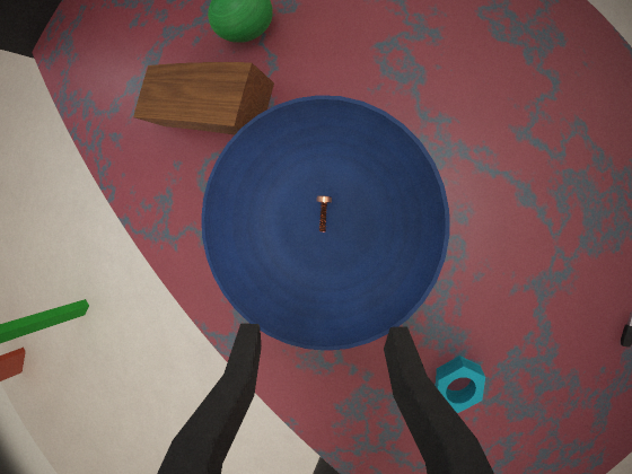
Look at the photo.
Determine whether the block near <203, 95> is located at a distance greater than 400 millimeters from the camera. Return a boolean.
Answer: false
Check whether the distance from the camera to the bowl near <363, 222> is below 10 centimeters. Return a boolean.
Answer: false
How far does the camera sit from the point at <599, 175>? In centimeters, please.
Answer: 18.3 centimeters
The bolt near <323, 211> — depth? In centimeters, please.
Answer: 23.5 centimeters
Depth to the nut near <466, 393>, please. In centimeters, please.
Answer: 21.6 centimeters
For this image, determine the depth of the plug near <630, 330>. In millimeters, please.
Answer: 172 millimeters
